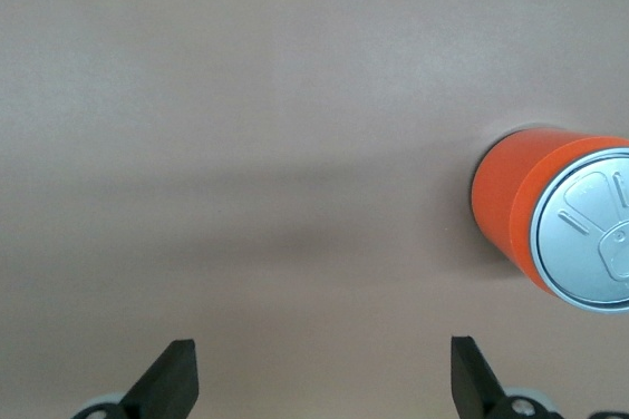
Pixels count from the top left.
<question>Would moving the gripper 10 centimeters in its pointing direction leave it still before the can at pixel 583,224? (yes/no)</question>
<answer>yes</answer>
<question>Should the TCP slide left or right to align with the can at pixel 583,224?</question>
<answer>right</answer>
